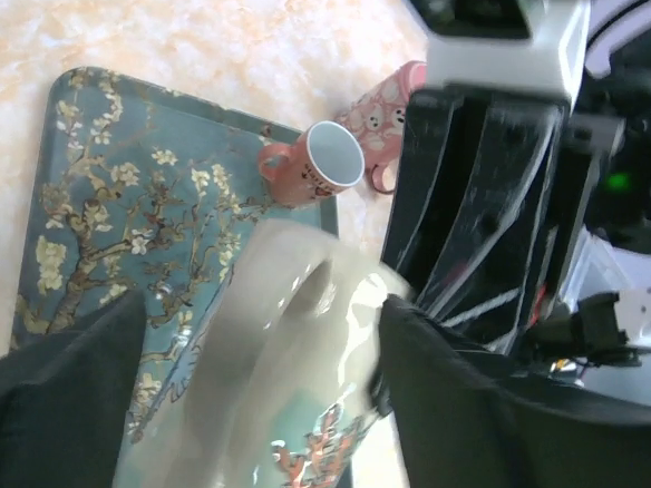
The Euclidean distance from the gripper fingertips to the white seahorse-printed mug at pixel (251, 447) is 0.05 m.
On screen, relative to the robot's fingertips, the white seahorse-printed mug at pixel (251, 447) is lower.
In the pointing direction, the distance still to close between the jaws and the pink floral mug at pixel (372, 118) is 0.38 m.
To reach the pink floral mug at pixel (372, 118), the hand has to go right.
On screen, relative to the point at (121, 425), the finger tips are higher.
